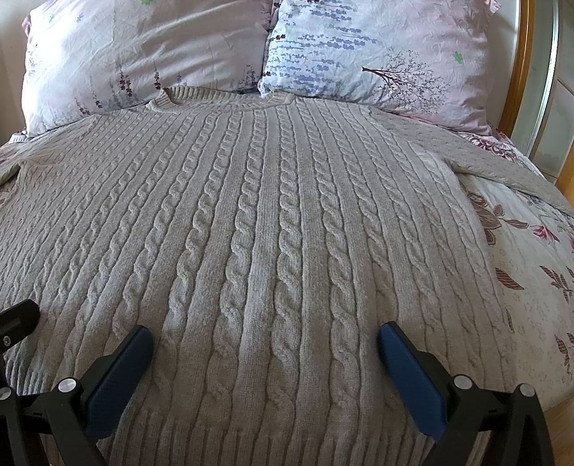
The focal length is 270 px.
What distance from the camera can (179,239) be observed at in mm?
145

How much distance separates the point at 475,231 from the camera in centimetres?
15.8

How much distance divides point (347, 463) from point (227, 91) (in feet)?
1.535

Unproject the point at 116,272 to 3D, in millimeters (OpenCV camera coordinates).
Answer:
(-93, 20, 124)

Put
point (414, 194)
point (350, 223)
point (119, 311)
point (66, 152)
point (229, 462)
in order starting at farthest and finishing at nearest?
point (66, 152) → point (414, 194) → point (350, 223) → point (119, 311) → point (229, 462)

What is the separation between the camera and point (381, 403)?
85 mm

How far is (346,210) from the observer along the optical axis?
169mm

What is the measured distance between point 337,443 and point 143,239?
0.479 feet

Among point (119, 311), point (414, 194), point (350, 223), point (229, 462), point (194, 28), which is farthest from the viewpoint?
point (194, 28)

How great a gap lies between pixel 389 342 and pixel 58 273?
0.605 ft

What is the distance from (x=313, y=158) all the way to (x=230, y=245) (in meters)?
0.122

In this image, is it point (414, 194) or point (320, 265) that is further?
point (414, 194)

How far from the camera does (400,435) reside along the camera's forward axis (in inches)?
2.96

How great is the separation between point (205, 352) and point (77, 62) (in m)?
0.502

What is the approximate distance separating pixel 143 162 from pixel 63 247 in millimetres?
114

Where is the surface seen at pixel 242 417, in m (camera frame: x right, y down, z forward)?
(-0.015, 0.067, 0.080)

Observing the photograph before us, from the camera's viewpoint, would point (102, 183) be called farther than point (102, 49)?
No

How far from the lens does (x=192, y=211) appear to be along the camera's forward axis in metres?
0.164

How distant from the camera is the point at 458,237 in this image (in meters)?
0.155

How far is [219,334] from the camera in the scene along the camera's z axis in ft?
0.344

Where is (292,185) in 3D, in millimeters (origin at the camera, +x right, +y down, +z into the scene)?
(4, -34, 190)

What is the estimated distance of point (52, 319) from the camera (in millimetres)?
97

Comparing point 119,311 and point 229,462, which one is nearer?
point 229,462
